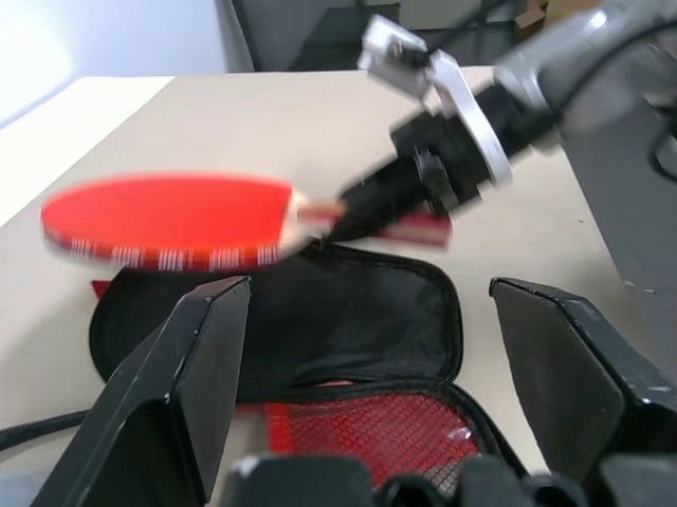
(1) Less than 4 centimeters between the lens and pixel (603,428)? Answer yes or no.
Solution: no
